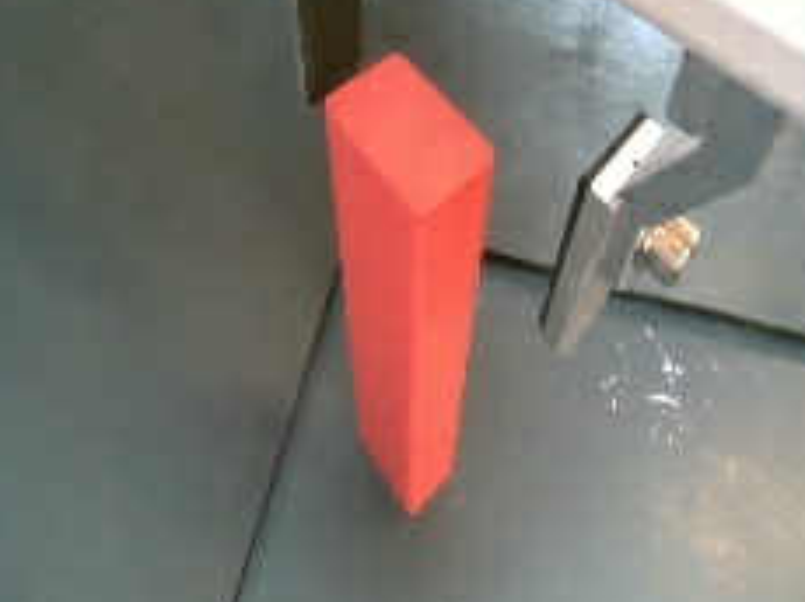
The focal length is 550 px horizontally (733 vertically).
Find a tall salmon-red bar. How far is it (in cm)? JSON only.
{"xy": [414, 176], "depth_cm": 13.1}
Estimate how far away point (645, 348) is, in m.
0.28
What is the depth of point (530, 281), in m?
0.30
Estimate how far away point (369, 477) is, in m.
0.25
